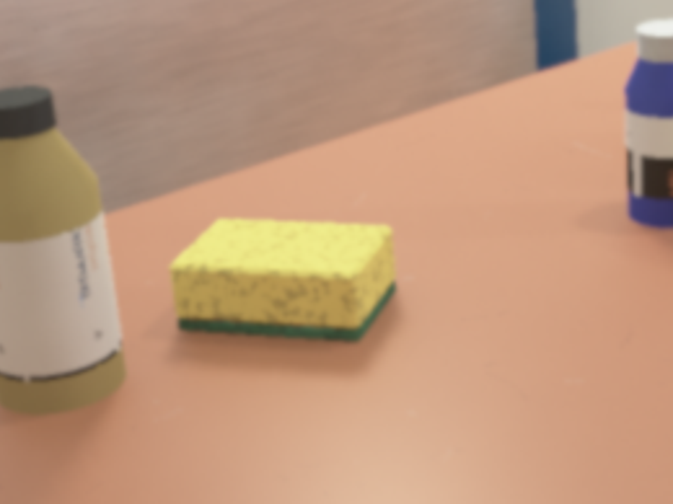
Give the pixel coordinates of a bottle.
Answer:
(669, 125)

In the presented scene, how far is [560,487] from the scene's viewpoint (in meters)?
0.550

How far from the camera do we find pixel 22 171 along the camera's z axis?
0.608m

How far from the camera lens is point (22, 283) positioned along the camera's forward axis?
617mm

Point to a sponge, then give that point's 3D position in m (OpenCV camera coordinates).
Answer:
[286, 280], at (-0.022, 0.012, 0.672)

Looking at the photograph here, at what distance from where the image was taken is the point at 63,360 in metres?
0.632

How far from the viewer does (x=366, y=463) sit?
0.578 meters

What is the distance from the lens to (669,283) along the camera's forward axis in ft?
2.297
